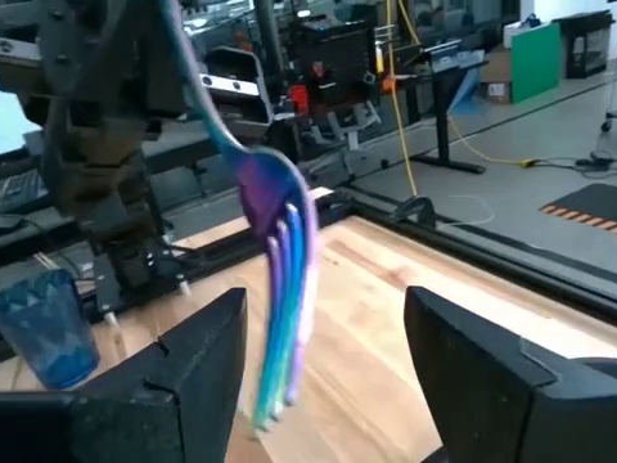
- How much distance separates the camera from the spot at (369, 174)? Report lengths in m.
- Looks like 3.621 m.
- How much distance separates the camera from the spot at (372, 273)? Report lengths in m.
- Looks like 0.552 m.
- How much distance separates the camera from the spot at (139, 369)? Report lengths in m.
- Looks like 0.062 m.
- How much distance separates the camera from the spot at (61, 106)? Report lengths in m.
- Looks like 0.228 m.
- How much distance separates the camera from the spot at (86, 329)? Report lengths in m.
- Looks like 0.471 m.
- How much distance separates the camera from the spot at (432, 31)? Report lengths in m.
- Looks like 3.919 m.
